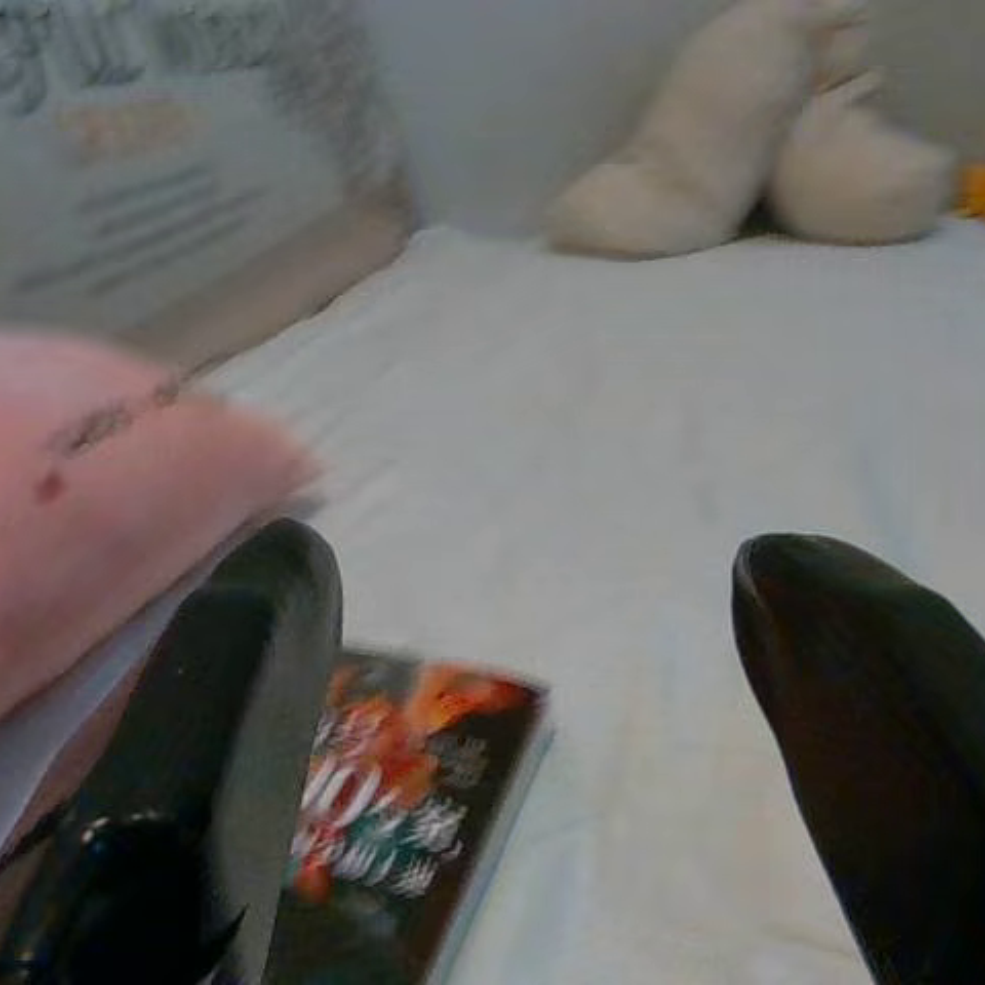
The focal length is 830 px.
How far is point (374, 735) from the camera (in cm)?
29.7
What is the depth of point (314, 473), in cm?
51.5
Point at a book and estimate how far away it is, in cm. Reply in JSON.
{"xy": [425, 754], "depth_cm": 28.8}
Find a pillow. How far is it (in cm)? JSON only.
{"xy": [686, 183], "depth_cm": 96.3}
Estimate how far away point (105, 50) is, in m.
0.694
